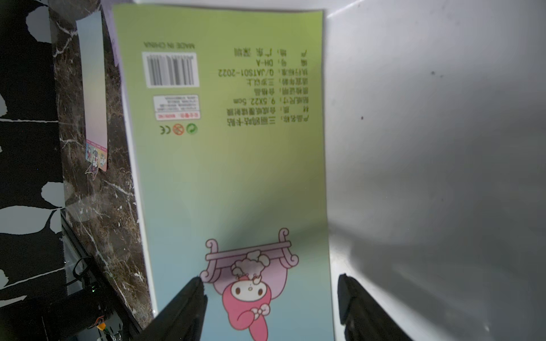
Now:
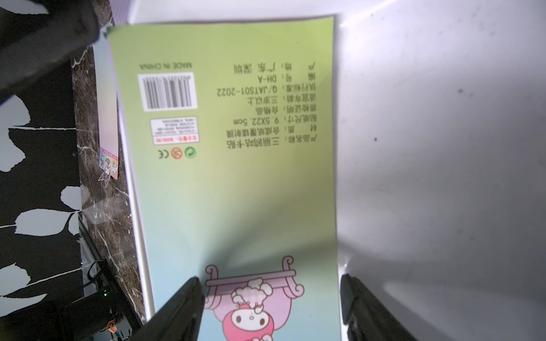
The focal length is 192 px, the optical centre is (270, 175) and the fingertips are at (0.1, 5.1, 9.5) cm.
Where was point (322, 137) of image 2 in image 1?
[314, 117]
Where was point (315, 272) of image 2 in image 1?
[310, 245]
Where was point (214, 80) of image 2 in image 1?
[215, 61]
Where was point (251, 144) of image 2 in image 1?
[249, 123]
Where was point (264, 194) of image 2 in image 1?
[262, 168]
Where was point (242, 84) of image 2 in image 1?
[242, 66]
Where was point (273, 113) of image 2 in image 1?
[270, 94]
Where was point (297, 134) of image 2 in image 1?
[291, 114]
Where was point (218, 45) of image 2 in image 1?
[220, 28]
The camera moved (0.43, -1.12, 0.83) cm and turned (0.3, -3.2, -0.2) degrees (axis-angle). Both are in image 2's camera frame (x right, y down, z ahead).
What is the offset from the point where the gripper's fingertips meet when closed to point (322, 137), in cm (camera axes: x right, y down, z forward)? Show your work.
Match in image 1: (314, 117)
Lens distortion: small, but non-square pixels can throw off triangulation
Depth by eye ≈ 9.2 cm
Right of the camera = (x - centre x) · depth / focal length = (322 - 270) · 9.2 / 192 = 2.5 cm
Down from the camera = (y - centre y) · depth / focal length = (137 - 175) · 9.2 / 192 = -1.8 cm
Offset = (right, down, depth) - fingertips = (2.5, -1.8, 9.2) - (0.1, 5.1, 9.5) = (2.4, -6.9, -0.3) cm
Is that point where the fingertips would close? no
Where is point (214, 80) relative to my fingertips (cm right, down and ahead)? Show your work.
Match in image 1: (215, 61)
Lens distortion: small
With the camera's turn undone = (215, 61) rotated by (-0.3, 3.2, 0.2) degrees = (227, 64)
Shift in y = 64 - 80 = -16 px
Pixels from centre = 64 - 175 = -111 px
Depth = (focal length · move down - pixels from centre · move ahead) / shift = (192 · (-1.12) - (-111) · 0.83) / (-16) = (-215.04 - (-92.13)) / (-16) = -122.91 / (-16) = 7.7 cm
Right of the camera ≈ -2.3 cm
Down from the camera ≈ -3.6 cm
Offset = (right, down, depth) - fingertips = (-2.3, -3.6, 7.7) - (0.1, 5.1, 9.5) = (-2.4, -8.7, -1.8) cm
Is that point where the fingertips would close? no
